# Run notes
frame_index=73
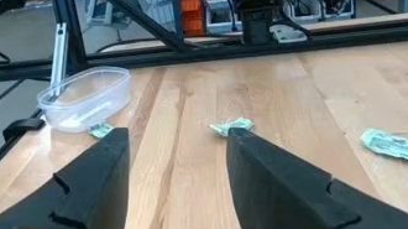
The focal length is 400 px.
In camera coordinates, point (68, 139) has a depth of 0.53 meters.
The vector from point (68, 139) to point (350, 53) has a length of 0.48 meters.
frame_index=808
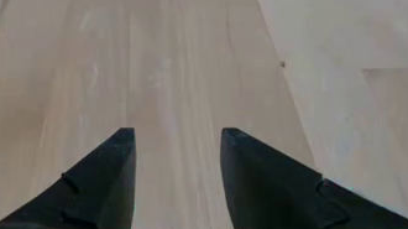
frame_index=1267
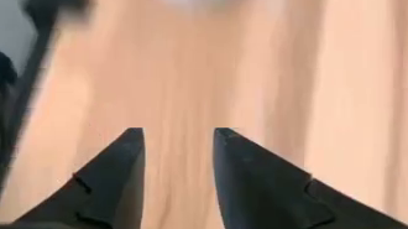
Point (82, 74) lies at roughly 0.28 meters from the camera.
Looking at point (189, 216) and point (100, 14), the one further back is point (100, 14).
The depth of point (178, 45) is 0.27 meters.
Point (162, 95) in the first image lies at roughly 0.64 meters from the camera.
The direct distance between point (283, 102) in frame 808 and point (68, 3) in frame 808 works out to 0.17 meters.
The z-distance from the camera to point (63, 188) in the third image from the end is 0.07 meters.
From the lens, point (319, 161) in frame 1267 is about 0.24 meters away.
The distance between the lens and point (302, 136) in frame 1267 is 0.25 meters.
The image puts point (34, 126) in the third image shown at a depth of 0.27 meters.
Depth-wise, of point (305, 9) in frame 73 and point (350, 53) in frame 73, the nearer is point (350, 53) in frame 73.
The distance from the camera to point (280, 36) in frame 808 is 0.27 meters.
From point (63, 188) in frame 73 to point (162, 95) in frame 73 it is 0.57 meters.
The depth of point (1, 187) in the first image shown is 0.44 meters.
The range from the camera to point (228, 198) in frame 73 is 0.39 meters.
